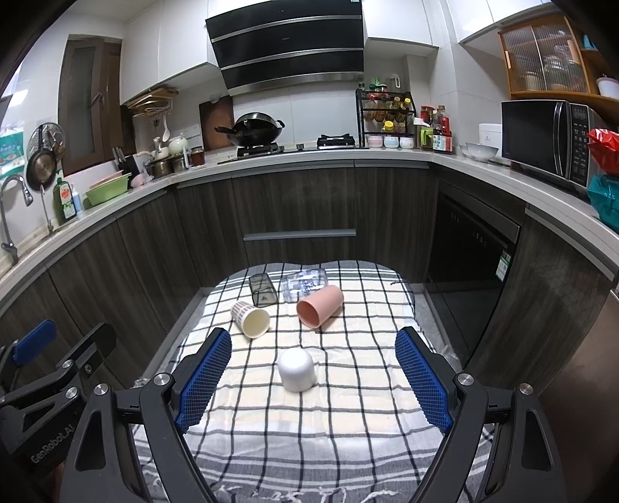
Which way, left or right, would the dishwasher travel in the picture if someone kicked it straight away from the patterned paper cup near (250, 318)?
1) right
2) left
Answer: 1)
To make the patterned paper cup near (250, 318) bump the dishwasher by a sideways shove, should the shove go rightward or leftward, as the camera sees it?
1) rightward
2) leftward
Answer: 1)
